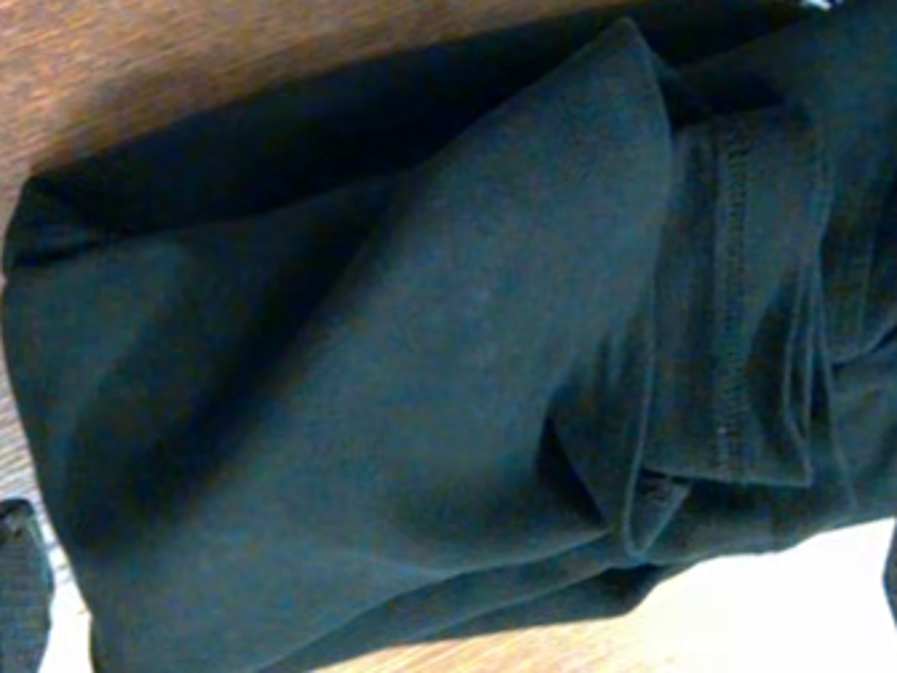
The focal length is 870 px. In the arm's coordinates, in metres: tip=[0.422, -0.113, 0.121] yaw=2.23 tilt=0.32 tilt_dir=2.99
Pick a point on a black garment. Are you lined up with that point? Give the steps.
Black garment: at (516, 324)
Going straight down, the gripper lands at: (378, 320)
Offset right in the picture: about 0.029 m
Offset up in the picture: about -0.005 m
Picture right, in the arm's axes = (cos(yaw), sin(yaw)) = (cos(2.23), sin(2.23)) = (-0.612, 0.790)
Picture up, in the arm's axes = (-sin(yaw), cos(yaw)) = (-0.790, -0.612)
Move = offset right * picture right + offset up * picture up = 0.029 * (-0.612, 0.790) + (-0.005) * (-0.790, -0.612) = (-0.014, 0.026) m
Goal = tip + move = (0.422, -0.113) + (-0.014, 0.026) = (0.408, -0.087) m
Distance to move = sqrt((-0.014)^2 + 0.026^2) = 0.030 m
Lined up (within 0.02 m)? 0.030 >= 0.02, so no
